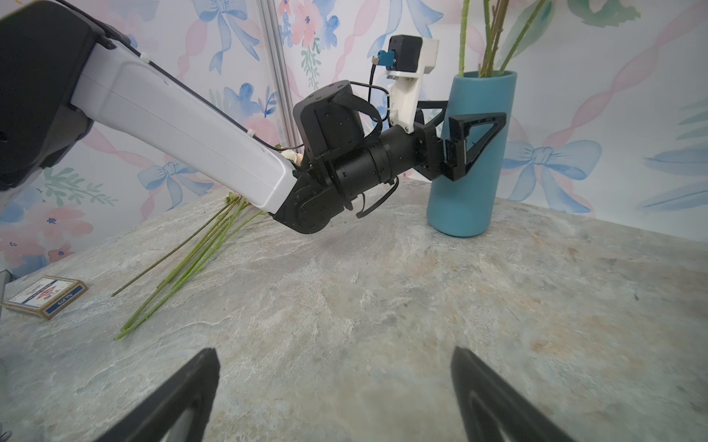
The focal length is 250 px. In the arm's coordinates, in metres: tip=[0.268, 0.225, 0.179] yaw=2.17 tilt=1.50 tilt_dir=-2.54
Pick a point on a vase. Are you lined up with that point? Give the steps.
Vase: at (461, 201)
Where the gripper would land if it went straight down: below the picture
Error right in the picture ≈ 0.185 m
Error up in the picture ≈ 0.277 m
Picture right, in the arm's axes = (cos(yaw), sin(yaw)) = (cos(2.17), sin(2.17)) = (-0.564, 0.826)
Picture up, in the arm's axes = (-sin(yaw), cos(yaw)) = (-0.826, -0.564)
Move = error right × picture right + error up × picture up = 0.185 × (-0.564, 0.826) + 0.277 × (-0.826, -0.564) = (-0.333, -0.003) m
Goal = tip + move = (0.268, 0.225) + (-0.333, -0.003) = (-0.065, 0.222) m
Distance to move = √((-0.333)² + (-0.003)²) = 0.333 m
Lined up (within 0.02 m)? 0.333 ≥ 0.02, so no
